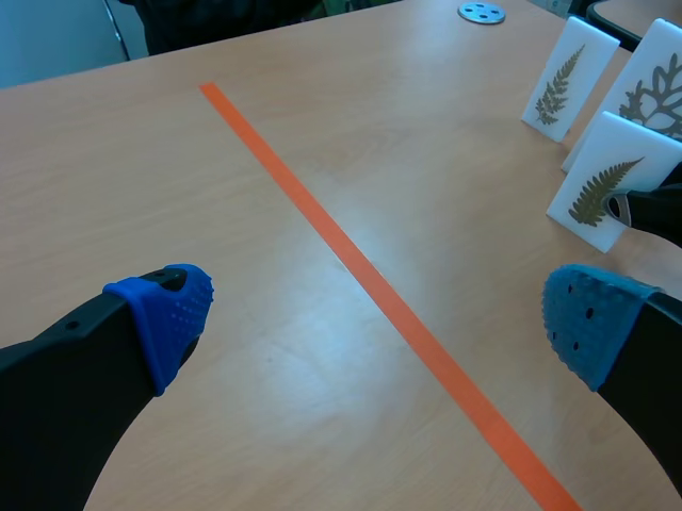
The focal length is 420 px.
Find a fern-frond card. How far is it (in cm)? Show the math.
Position in the image: (623, 154)
Opposite edges: (585, 239), (645, 128)
Span in pixels = √((645 - 585)² + (239 - 128)²) = 126 px
Physical span ≈ 10.3 cm
Distance = focal length · physical span / span in pixels = 420 · 10.3 / 126 = 34.3 cm
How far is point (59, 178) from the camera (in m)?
0.38
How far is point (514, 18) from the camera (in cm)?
63.7
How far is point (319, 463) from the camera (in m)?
0.25
